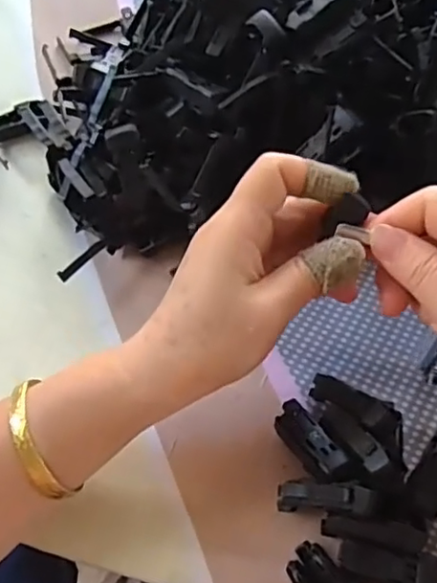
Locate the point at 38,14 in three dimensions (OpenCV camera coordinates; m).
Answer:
(-0.151, -0.232, 0.505)

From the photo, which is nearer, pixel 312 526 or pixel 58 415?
pixel 58 415

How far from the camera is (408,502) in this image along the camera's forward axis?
294mm

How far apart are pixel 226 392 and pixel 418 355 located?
110 mm

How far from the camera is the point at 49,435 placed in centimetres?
25.9

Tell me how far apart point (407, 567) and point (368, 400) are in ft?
0.253

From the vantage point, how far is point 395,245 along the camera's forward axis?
25.9cm

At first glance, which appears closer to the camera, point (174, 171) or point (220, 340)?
point (220, 340)

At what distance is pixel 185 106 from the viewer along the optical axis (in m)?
0.345

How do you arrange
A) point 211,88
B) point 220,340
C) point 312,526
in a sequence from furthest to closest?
point 211,88 > point 312,526 > point 220,340

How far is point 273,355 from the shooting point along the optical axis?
0.344m

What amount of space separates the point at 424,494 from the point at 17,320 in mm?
248

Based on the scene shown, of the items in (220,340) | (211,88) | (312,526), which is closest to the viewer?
(220,340)

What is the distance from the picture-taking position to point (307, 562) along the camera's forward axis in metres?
0.282

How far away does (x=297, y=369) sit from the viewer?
0.341 metres

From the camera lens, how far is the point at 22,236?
392mm

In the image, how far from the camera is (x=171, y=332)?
0.813 feet

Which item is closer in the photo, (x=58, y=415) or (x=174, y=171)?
(x=58, y=415)

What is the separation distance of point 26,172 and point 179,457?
0.732 feet

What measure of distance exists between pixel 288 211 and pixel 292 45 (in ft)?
0.384

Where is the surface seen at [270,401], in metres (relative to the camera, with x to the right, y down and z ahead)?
(0.028, 0.061, 0.330)

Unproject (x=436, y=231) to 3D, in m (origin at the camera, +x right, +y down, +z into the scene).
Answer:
(0.089, -0.024, 0.251)

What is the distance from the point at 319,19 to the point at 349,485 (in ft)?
0.805
